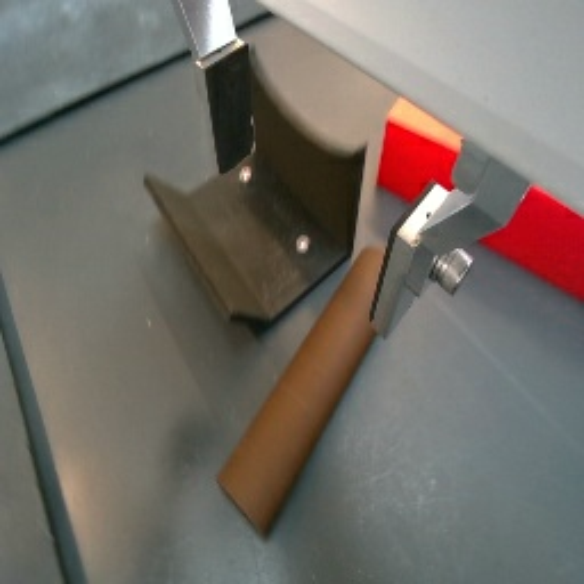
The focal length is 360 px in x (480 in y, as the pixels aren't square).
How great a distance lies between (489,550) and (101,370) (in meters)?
0.239

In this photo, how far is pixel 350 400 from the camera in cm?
21.8

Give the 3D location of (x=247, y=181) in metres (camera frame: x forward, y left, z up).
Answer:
(0.296, 0.031, 0.069)

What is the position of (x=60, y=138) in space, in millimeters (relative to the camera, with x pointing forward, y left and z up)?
(350, 223, 115)

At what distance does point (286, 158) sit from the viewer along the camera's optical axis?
28.0cm

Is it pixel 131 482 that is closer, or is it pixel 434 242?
pixel 434 242

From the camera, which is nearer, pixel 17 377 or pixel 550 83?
pixel 550 83

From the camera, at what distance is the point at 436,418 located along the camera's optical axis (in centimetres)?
21.1

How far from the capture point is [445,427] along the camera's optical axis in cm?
20.9

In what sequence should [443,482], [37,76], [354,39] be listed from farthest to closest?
[37,76]
[443,482]
[354,39]

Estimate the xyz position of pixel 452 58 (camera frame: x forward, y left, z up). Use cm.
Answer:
(6.3, -3.0, 3.1)

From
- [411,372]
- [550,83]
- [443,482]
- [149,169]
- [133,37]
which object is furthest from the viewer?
[133,37]

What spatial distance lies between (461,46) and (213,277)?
0.585 ft

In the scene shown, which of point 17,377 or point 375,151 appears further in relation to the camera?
point 375,151

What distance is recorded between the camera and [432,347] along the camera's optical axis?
23.3 centimetres

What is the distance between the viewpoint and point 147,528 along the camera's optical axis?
19.0 cm

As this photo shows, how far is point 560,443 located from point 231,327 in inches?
8.06

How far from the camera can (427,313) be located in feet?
0.801

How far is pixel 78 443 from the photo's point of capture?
0.695 feet

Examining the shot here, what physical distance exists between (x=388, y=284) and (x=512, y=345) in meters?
0.157

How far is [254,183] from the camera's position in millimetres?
299

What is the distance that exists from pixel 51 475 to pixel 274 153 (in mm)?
226

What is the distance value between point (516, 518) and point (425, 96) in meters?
0.191
